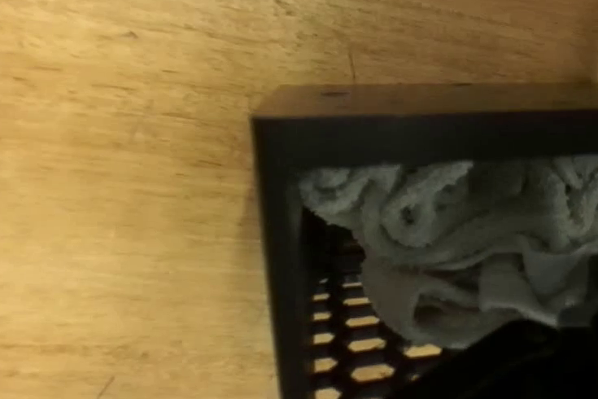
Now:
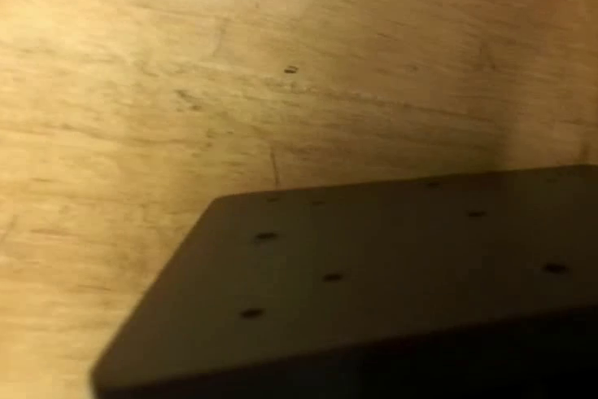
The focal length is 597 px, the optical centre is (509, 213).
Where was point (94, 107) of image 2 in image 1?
[210, 11]
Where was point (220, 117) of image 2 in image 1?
[308, 21]
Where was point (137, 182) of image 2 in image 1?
[243, 75]
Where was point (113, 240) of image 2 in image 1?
[225, 124]
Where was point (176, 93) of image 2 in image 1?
[273, 0]
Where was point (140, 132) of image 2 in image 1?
[245, 33]
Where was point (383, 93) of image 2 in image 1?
[440, 2]
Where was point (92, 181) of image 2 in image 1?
[208, 74]
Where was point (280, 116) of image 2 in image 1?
[356, 22]
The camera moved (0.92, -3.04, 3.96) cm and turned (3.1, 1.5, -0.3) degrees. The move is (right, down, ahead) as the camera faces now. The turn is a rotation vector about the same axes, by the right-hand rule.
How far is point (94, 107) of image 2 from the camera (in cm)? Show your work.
In image 1: (210, 11)
Lens distortion: small
With the camera's turn undone = (210, 11) rotated by (-3.1, -1.5, 0.3) degrees = (196, 42)
Shift in x = 196 - 94 = 102 px
Pixels from centre = 196 - 509 = -313 px
Depth = (focal length * move right - pixels from centre * move ahead) / shift = (597 * 0.92 - (-313) * 3.96) / 102 = (549.24 - (-1239.48)) / 102 = 1788.72 / 102 = 17.5 cm
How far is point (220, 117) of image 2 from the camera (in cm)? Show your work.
In image 1: (308, 21)
Lens distortion: small
With the camera's turn undone = (308, 21) rotated by (-3.1, -1.5, 0.3) degrees = (295, 53)
Shift in x = 295 - 220 = 75 px
Pixels from centre = 295 - 509 = -214 px
Depth = (focal length * move right - pixels from centre * move ahead) / shift = (597 * 0.92 - (-214) * 3.96) / 75 = (549.24 - (-847.44)) / 75 = 1396.68 / 75 = 18.6 cm
